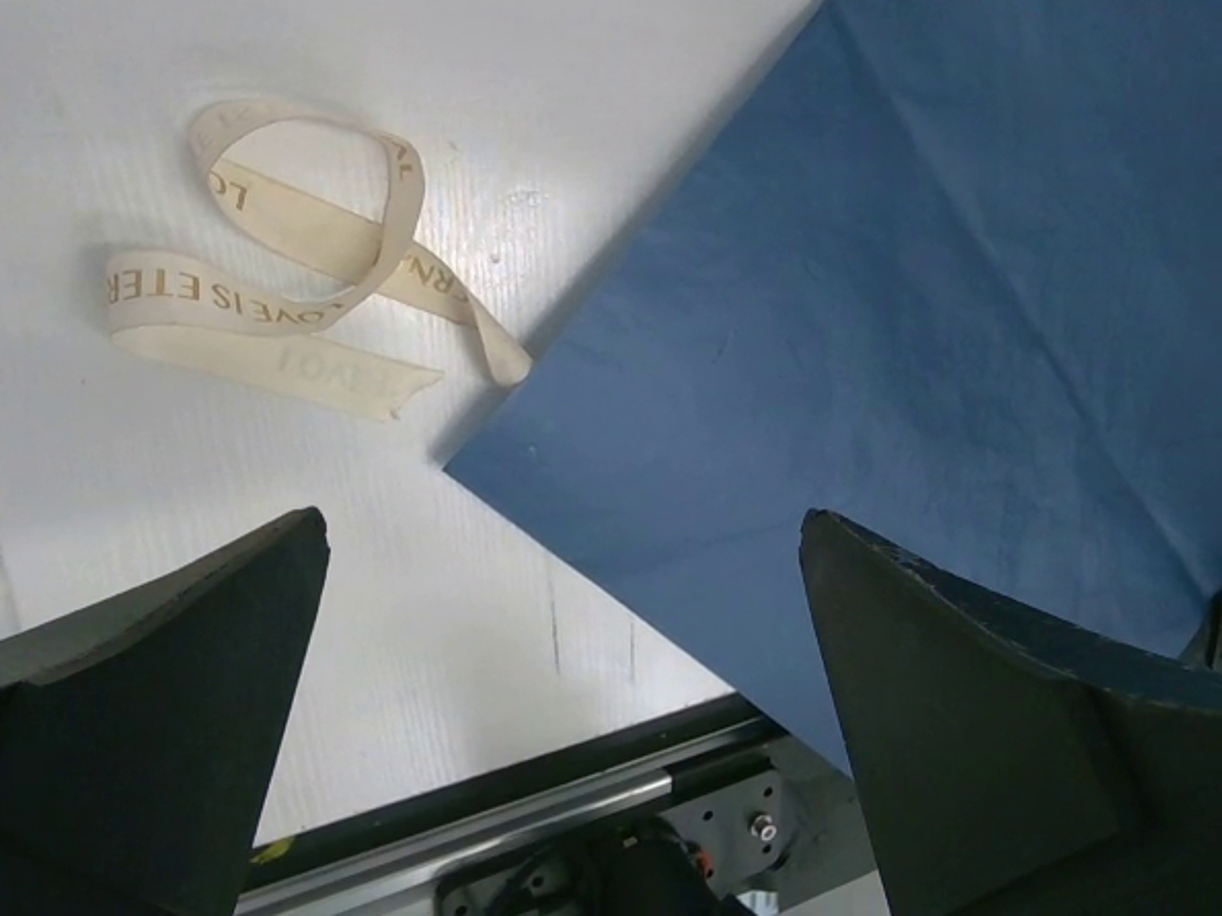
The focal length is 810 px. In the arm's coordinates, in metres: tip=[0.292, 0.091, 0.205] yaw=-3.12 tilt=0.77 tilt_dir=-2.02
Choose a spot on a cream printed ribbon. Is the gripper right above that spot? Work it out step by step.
Cream printed ribbon: pixel (179, 311)
Going straight down, the gripper lands at: (373, 386)
Offset right in the image ≈ -0.065 m
Offset up in the image ≈ 0.033 m
Image right, in the arm's axes = (cos(yaw), sin(yaw)) = (cos(-3.12), sin(-3.12)) = (-1.000, -0.022)
Image up, in the arm's axes = (-sin(yaw), cos(yaw)) = (0.022, -1.000)
Move = offset right × image right + offset up × image up = -0.065 × (-1.000, -0.022) + 0.033 × (0.022, -1.000) = (0.066, -0.032) m
New position = tip + move = (0.292, 0.091) + (0.066, -0.032) = (0.358, 0.059) m
Length of the move = √(0.066² + (-0.032)²) = 0.073 m
Lined up (within 0.02 m)? 0.073 ≥ 0.02, so no
